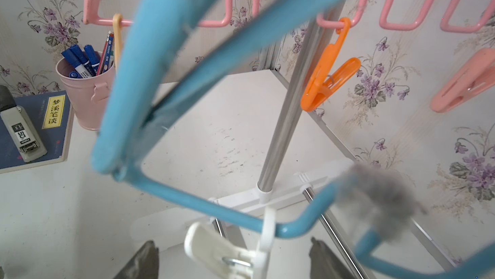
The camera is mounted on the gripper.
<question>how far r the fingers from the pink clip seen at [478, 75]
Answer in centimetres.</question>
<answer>The Euclidean distance from the gripper fingertips to the pink clip seen at [478, 75] is 24.9 cm.</answer>
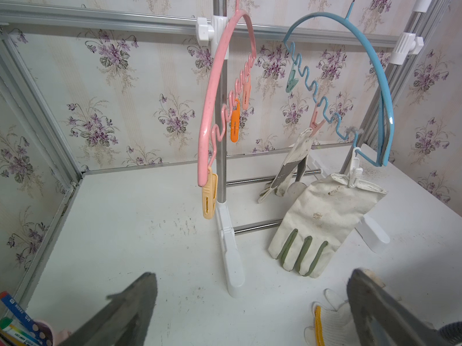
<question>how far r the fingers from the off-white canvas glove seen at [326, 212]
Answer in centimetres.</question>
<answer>The Euclidean distance from the gripper fingertips to the off-white canvas glove seen at [326, 212] is 35.4 cm.</answer>
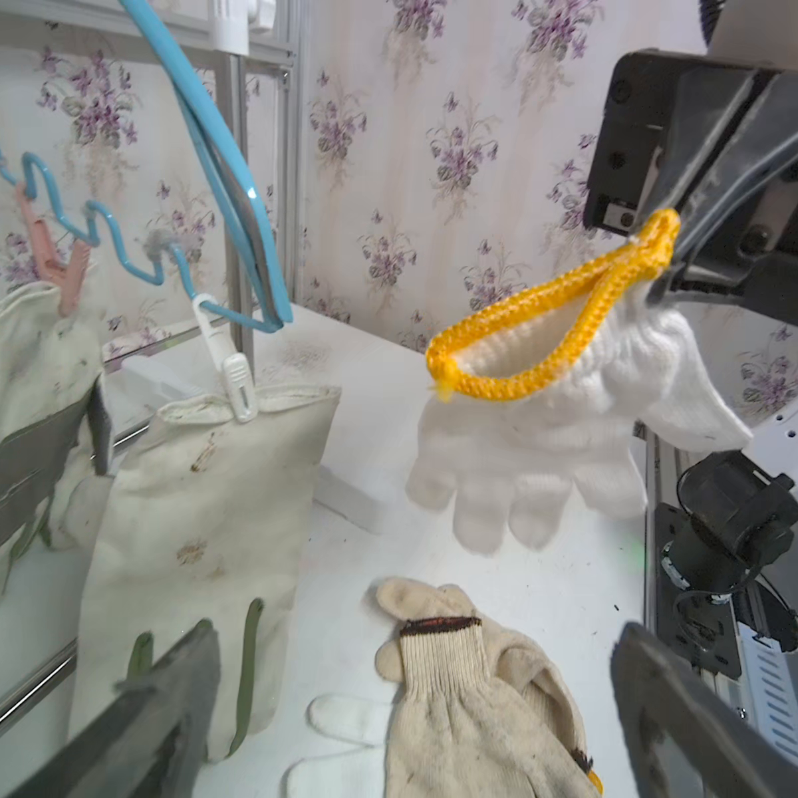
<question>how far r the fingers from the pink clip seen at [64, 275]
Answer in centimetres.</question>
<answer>The Euclidean distance from the gripper fingertips to the pink clip seen at [64, 275] is 32.8 cm.</answer>
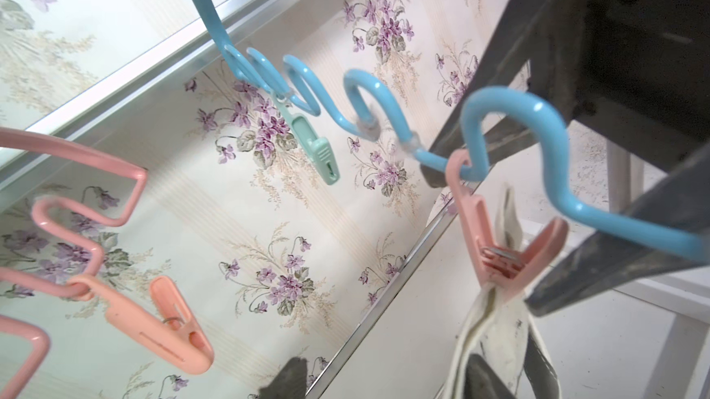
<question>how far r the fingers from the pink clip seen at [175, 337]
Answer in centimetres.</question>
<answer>The Euclidean distance from the gripper fingertips to the pink clip seen at [175, 337] is 12.7 cm.</answer>
